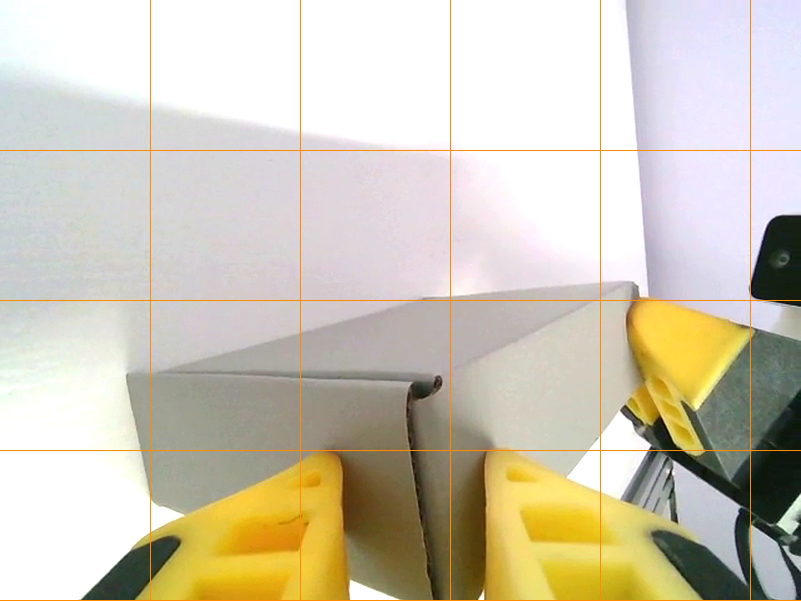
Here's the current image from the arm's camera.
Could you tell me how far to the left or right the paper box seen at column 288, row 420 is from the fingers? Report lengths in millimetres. left by 24
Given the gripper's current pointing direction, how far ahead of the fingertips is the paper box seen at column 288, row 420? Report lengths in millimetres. 10
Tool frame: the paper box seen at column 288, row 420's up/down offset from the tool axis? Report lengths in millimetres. up by 6
